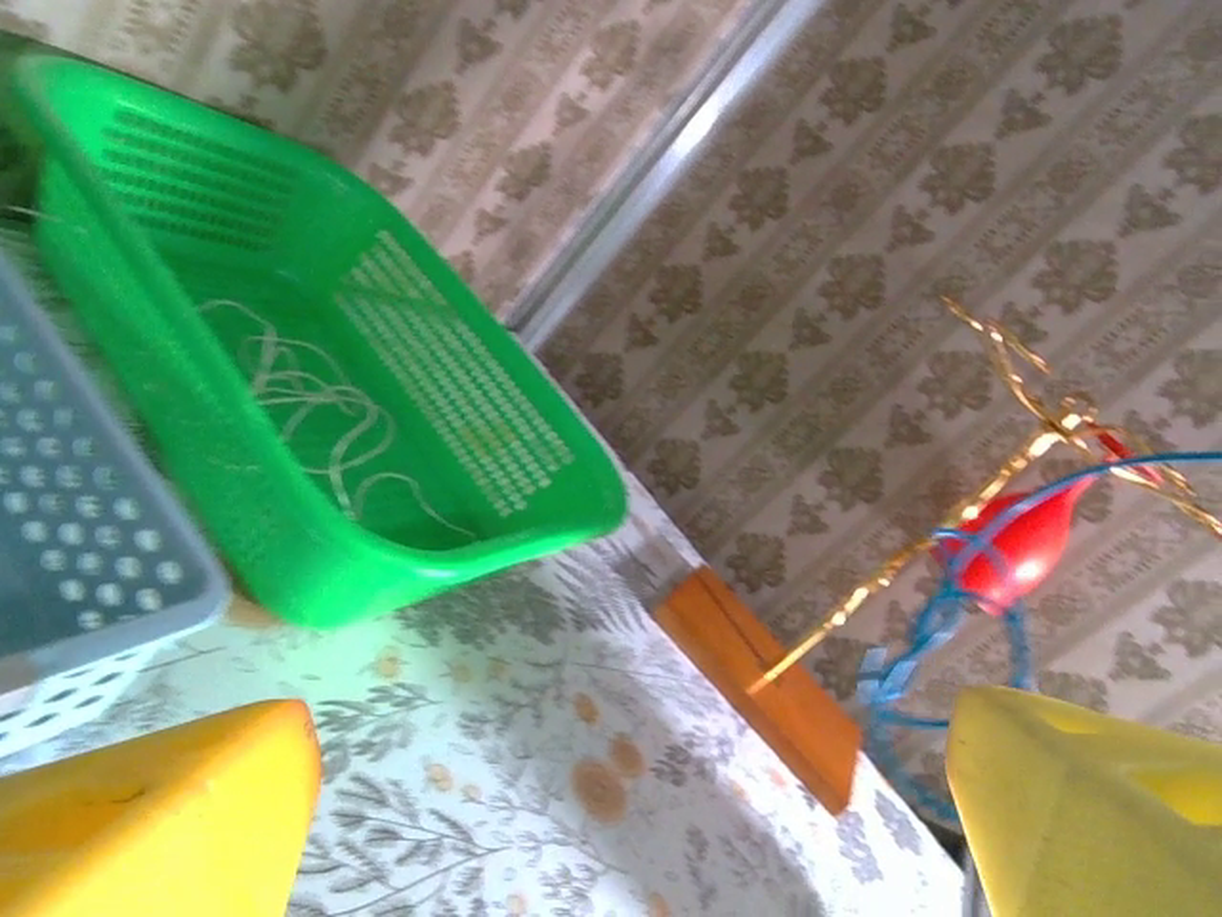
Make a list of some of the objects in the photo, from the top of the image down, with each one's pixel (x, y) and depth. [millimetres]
1. white string: [273, 369]; 488 mm
2. green plastic basket: [346, 421]; 505 mm
3. gold twisted wire: [1074, 423]; 530 mm
4. red balloon: [1033, 541]; 612 mm
5. gray plastic basket: [102, 568]; 272 mm
6. orange wooden block: [715, 629]; 627 mm
7. white plastic basket: [33, 715]; 233 mm

